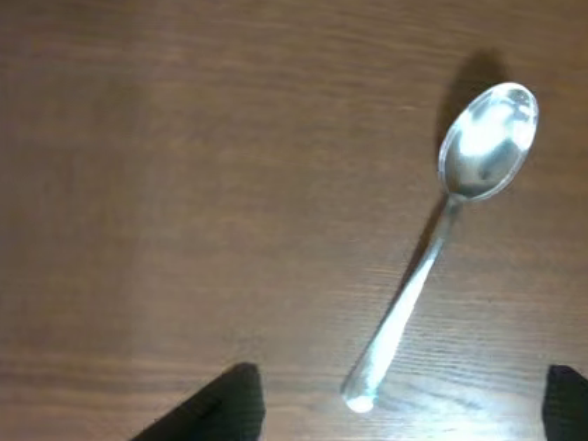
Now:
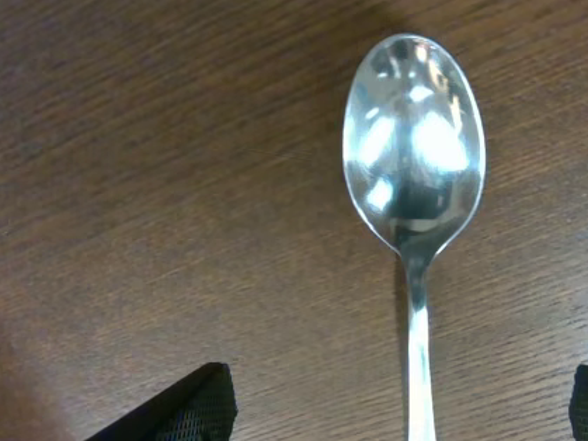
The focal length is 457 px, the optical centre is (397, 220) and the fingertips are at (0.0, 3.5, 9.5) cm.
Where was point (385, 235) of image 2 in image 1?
[449, 178]
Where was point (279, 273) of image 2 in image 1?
[370, 171]
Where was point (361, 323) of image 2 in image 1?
[401, 224]
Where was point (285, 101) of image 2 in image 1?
[429, 80]
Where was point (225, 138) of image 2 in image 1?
[384, 79]
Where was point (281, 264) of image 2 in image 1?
[374, 167]
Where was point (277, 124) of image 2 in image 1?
[418, 88]
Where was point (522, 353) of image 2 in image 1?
[488, 279]
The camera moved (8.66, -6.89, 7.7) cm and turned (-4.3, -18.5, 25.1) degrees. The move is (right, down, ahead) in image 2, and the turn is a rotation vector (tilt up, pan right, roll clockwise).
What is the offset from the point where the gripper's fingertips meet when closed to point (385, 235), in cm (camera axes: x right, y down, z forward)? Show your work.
Match in image 1: (449, 178)
Lens distortion: small
With the camera's turn undone = (449, 178) rotated by (4.3, 18.5, -25.1) degrees = (572, 85)
Parallax in x = 572 - 385 = 187 px
Pixels from centre = 572 - 397 = 175 px
Depth = (focal length · move right - pixels from centre · move ahead) / parallax = (457 · 8.66 - 175 · 7.7) / 187 = (3957.62 - 1347.5) / 187 = 2610.12 / 187 = 14.0 cm
Right of the camera = (x - centre x) · depth / focal length = (385 - 397) · 14.0 / 457 = -0.4 cm
Down from the camera = (y - centre y) · depth / focal length = (235 - 220) · 14.0 / 457 = 0.5 cm
From the fingertips = (right, down, depth) - fingertips = (-0.4, 0.5, 14.0) - (0.0, 3.5, 9.5) = (-0.4, -3.0, 4.5) cm
Is that point where the fingertips would close? no
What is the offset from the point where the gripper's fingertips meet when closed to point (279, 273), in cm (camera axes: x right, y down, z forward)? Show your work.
Match in image 1: (370, 171)
Lens distortion: small
With the camera's turn undone = (370, 171) rotated by (4.3, 18.5, -25.1) degrees = (489, 119)
Parallax in x = 489 - 279 = 210 px
Pixels from centre = 489 - 397 = 92 px
Depth = (focal length · move right - pixels from centre · move ahead) / parallax = (457 · 8.66 - 92 · 7.7) / 210 = (3957.62 - 708.4) / 210 = 3249.22 / 210 = 15.5 cm
Right of the camera = (x - centre x) · depth / focal length = (279 - 397) · 15.5 / 457 = -4.0 cm
Down from the camera = (y - centre y) · depth / focal length = (273 - 220) · 15.5 / 457 = 1.8 cm
From the fingertips = (right, down, depth) - fingertips = (-4.0, 1.8, 15.5) - (0.0, 3.5, 9.5) = (-4.0, -1.7, 6.0) cm
Is that point where the fingertips would close? no
